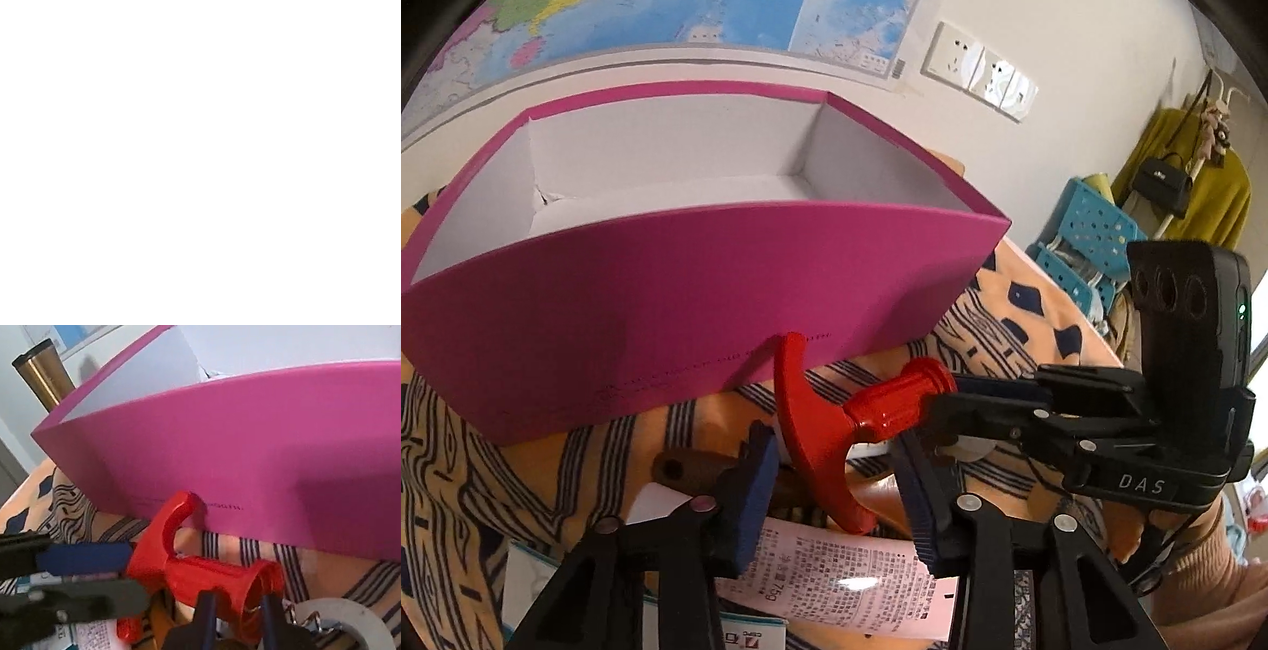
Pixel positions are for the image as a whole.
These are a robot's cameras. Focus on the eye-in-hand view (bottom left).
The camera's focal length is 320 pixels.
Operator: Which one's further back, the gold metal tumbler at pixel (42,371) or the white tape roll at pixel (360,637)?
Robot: gold metal tumbler
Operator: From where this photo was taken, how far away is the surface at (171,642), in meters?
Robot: 0.086
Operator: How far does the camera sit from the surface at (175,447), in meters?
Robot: 0.159
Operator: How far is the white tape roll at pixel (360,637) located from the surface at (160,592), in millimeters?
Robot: 111
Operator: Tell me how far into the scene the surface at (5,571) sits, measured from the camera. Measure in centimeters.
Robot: 16.0
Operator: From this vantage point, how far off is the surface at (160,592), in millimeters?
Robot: 175
